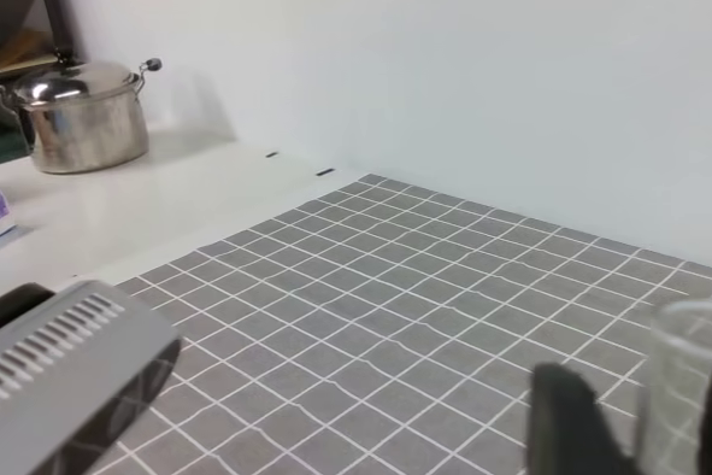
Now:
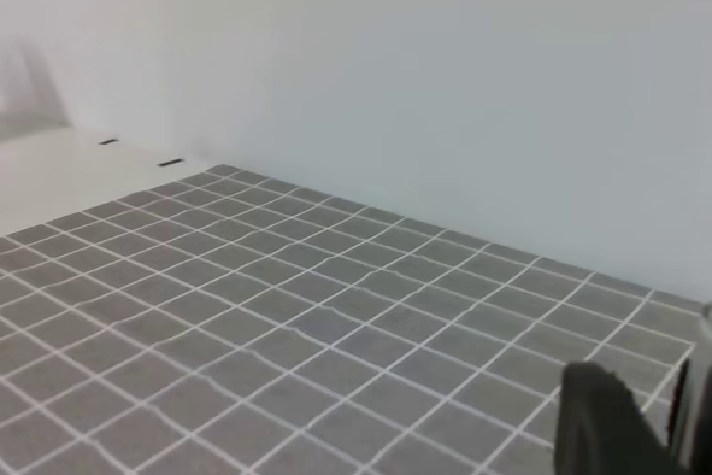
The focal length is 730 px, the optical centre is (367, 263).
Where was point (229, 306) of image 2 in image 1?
[401, 291]
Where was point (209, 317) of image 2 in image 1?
[388, 299]
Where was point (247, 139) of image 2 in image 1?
[391, 153]
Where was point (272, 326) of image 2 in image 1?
[435, 305]
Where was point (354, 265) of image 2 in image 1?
[491, 258]
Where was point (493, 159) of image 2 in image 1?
[600, 172]
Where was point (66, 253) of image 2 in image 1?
[272, 252]
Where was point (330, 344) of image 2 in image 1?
[481, 318]
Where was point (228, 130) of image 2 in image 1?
[375, 146]
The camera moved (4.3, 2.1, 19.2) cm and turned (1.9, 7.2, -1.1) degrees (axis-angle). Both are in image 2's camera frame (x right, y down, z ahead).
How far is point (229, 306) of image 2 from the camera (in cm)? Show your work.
In image 1: (401, 291)
Lens distortion: small
Without the rotation = (401, 291) rotated by (-1.9, -7.2, 1.1) degrees = (308, 315)
Parallax in x = 308 - 229 = 79 px
Pixels from centre = 308 - 367 = -59 px
Depth = (focal length * move right - pixels from centre * move ahead) / parallax = (730 * 4.3 - (-59) * 19.2) / 79 = (3139 - (-1132.8)) / 79 = 4271.8 / 79 = 54.1 cm
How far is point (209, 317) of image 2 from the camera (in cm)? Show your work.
In image 1: (388, 299)
Lens distortion: small
Without the rotation = (388, 299) rotated by (-1.9, -7.2, 1.1) degrees = (295, 323)
Parallax in x = 295 - 209 = 86 px
Pixels from centre = 295 - 367 = -72 px
Depth = (focal length * move right - pixels from centre * move ahead) / parallax = (730 * 4.3 - (-72) * 19.2) / 86 = (3139 - (-1382.4)) / 86 = 4521.4 / 86 = 52.6 cm
